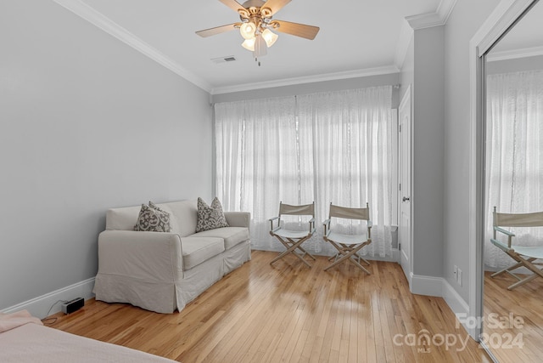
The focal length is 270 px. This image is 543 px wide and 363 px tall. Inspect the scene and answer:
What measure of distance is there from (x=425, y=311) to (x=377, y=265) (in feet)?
4.54

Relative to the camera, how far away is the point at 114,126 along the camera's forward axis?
302 cm

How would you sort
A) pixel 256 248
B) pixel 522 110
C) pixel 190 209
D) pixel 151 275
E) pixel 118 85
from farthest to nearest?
pixel 256 248
pixel 190 209
pixel 118 85
pixel 151 275
pixel 522 110

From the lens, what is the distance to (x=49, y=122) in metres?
2.38

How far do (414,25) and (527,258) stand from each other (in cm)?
245

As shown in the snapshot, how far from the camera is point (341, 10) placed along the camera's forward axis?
8.83 ft

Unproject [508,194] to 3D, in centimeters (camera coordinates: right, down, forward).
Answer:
(142, 8, 160)

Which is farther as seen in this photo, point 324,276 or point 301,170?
point 301,170

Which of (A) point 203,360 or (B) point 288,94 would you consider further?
(B) point 288,94

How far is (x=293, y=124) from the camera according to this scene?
14.6 feet

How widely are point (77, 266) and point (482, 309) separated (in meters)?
3.52

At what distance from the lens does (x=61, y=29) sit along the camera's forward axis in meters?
2.49

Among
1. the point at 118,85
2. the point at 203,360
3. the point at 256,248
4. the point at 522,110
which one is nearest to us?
the point at 522,110

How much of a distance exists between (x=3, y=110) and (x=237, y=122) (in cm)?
311

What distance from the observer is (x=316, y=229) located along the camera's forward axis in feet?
14.1

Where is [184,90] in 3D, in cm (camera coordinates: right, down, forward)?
(-138, -144, 423)

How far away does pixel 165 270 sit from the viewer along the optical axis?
2.44 meters

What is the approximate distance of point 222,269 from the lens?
3299 mm

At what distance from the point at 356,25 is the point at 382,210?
248 cm

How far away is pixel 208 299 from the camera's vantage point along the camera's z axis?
272 cm

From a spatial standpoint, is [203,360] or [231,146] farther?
[231,146]

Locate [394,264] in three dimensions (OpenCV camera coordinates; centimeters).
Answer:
(177, 120, 386)

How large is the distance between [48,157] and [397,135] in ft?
13.7
